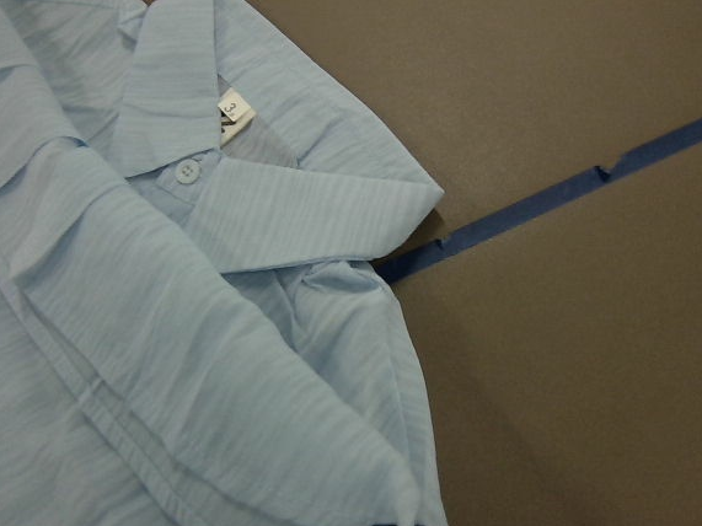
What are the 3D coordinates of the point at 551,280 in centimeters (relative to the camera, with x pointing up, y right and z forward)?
(-0.7, 7.8, 22.3)

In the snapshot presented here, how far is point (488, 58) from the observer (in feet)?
0.897

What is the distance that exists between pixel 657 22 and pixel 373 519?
0.830 feet

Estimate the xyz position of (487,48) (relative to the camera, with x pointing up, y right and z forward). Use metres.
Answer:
(0.105, 0.067, 0.276)

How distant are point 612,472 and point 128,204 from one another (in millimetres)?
215

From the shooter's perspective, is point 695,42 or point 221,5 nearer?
point 695,42

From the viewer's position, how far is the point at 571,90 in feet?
0.844

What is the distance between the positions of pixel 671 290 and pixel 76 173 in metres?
0.252

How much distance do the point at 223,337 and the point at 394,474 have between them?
8.1 cm

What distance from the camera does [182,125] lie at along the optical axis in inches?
11.32

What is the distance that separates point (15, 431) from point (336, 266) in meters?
0.143

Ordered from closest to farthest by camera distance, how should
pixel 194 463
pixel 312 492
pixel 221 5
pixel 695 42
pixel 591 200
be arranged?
pixel 312 492
pixel 194 463
pixel 591 200
pixel 695 42
pixel 221 5

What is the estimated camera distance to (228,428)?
0.656 feet

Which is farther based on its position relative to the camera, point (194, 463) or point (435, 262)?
point (435, 262)

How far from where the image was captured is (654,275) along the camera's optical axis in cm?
21.6

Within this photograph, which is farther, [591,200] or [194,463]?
[591,200]

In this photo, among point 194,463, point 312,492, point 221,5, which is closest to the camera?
point 312,492

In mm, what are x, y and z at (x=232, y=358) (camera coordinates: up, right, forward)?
(-34, -42, 204)

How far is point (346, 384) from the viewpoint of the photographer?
0.209 metres

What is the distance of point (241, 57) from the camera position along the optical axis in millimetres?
302

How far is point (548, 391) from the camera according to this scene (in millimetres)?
206

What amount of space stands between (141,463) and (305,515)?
71 mm

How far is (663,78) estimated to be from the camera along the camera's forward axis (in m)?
0.252
